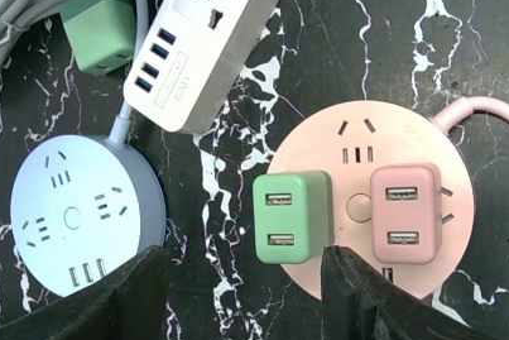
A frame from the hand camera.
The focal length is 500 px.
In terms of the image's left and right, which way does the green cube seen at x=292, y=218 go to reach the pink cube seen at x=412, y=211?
right
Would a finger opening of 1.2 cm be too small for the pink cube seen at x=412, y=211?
Yes
